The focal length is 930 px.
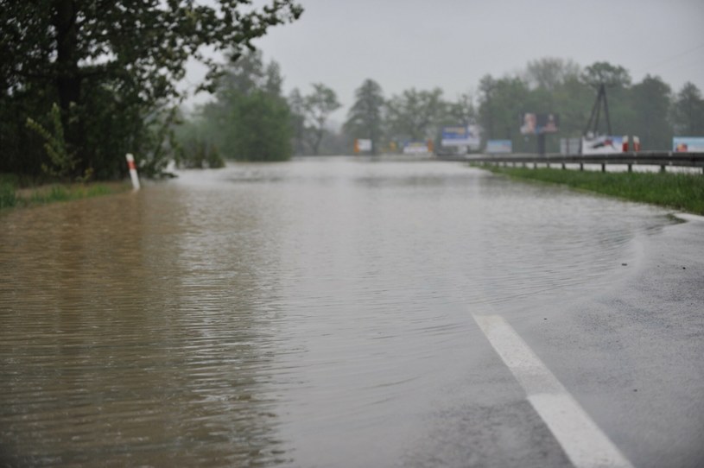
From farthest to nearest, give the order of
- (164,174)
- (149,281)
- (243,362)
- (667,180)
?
(164,174) → (667,180) → (149,281) → (243,362)

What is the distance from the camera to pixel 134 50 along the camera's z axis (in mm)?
27016

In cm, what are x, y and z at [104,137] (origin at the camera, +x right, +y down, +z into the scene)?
(-764, -298, 2883)

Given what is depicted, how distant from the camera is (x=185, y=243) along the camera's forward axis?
11742mm

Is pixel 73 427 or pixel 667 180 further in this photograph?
pixel 667 180

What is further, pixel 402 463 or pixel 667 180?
pixel 667 180

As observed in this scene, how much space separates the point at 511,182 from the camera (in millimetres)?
31484

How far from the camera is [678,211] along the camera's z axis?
16.0m

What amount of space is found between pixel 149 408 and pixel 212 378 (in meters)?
0.58

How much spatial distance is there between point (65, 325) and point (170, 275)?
244 cm

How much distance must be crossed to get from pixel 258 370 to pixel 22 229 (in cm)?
1022

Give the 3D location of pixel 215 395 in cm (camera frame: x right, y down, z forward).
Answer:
(-64, 75, 434)

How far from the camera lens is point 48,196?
2164 cm

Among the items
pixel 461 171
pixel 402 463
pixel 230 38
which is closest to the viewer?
pixel 402 463

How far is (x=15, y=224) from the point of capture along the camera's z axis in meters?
15.0

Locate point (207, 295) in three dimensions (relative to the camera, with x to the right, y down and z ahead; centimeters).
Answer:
(-115, 49, 741)

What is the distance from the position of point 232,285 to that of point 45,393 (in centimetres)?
361

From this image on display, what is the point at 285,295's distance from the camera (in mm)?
7402

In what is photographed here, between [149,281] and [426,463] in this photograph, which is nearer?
[426,463]

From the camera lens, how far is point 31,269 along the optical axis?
916cm

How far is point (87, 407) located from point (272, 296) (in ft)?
10.7

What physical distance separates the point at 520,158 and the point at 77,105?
28.5 metres

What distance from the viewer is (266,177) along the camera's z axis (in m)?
43.9
